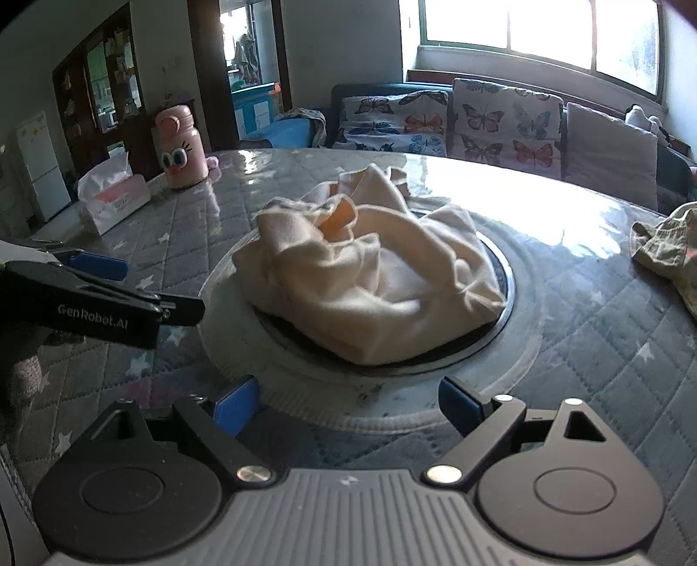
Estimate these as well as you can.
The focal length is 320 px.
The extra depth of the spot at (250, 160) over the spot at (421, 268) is 15 inches.
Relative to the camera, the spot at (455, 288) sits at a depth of 9 inches.
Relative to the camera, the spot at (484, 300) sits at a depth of 10 inches.
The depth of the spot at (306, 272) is 8 inches.
